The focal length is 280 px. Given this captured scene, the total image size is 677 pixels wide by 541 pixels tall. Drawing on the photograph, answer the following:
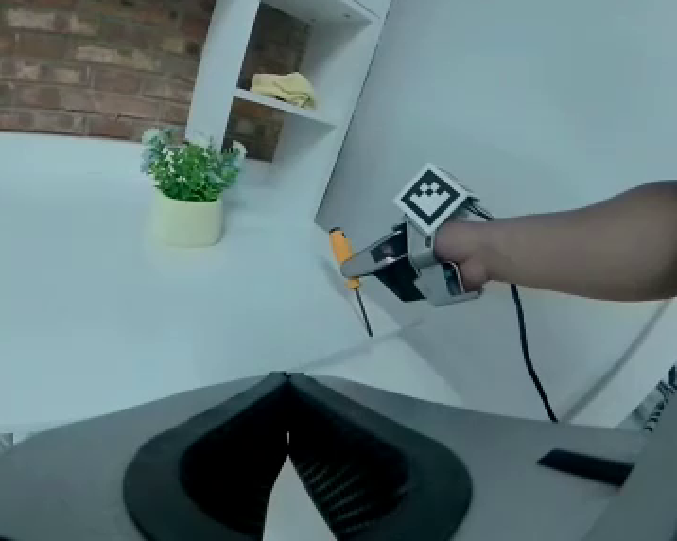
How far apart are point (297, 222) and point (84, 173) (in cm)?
52.5

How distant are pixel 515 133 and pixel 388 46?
55.6 centimetres

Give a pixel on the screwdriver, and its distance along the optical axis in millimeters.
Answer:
(341, 248), 431 millimeters

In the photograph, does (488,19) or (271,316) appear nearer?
(271,316)

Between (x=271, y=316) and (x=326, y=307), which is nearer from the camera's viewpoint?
(x=271, y=316)

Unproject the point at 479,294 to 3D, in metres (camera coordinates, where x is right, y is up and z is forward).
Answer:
(0.173, -0.031, 0.346)

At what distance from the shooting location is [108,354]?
226 millimetres

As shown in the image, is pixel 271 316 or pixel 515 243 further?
pixel 271 316

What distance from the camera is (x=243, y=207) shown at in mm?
637

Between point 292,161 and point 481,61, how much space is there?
2.021 feet

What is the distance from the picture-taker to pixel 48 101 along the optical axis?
1.231 ft

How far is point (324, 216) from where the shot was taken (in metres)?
1.168

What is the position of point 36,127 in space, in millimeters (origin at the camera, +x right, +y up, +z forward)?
(-695, 320, 388)

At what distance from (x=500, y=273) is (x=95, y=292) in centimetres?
47.9

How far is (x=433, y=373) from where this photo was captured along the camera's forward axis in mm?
512

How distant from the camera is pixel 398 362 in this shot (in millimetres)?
531

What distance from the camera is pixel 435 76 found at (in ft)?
2.500

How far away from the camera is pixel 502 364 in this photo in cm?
73.8
